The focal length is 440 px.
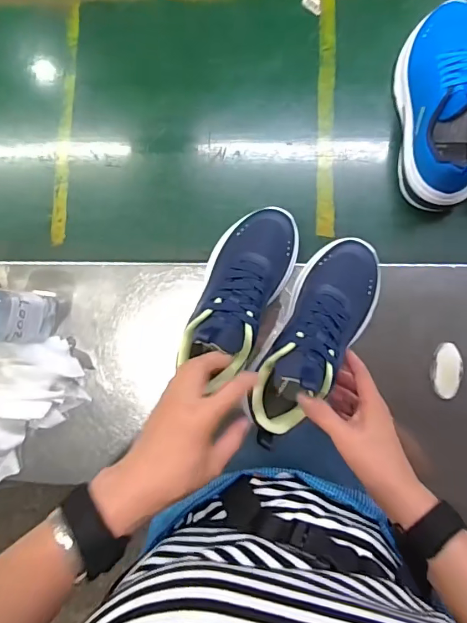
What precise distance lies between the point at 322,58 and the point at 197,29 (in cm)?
17.2

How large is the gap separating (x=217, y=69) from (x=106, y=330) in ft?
1.208

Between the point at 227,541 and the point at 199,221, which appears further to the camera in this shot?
the point at 199,221

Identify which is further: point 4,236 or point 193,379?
point 4,236

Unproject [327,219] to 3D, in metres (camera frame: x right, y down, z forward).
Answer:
(0.118, -0.118, 0.542)

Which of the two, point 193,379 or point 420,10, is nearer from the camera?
point 193,379

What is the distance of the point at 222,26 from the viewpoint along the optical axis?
21.25 inches

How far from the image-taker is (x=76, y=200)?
57.0cm

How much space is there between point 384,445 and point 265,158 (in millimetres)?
350

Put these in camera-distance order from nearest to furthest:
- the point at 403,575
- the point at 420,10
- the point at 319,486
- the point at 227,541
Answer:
the point at 227,541 → the point at 403,575 → the point at 319,486 → the point at 420,10

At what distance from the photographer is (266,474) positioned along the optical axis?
1.479ft

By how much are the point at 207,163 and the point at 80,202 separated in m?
0.176

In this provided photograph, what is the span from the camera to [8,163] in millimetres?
575

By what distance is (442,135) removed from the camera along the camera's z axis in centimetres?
47.5

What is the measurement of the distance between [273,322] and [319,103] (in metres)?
0.286

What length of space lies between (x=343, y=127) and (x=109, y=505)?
0.475 meters

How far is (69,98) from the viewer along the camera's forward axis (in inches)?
22.14

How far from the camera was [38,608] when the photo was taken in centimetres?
32.5

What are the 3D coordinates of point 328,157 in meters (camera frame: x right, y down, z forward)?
(0.120, -0.196, 0.535)

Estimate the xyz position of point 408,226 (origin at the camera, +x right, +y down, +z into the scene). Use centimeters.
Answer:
(21.3, -10.7, 52.8)

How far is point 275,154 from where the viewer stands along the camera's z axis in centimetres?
54.2

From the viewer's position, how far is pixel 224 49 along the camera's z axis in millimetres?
545

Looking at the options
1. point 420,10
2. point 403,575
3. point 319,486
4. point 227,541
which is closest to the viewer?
point 227,541
